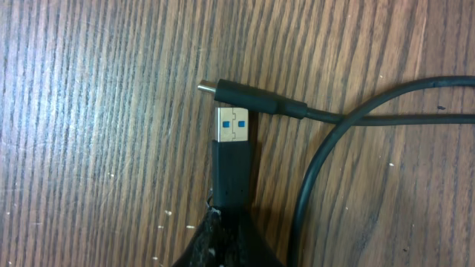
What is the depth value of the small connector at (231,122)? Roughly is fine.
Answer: Its depth is about 9 centimetres.
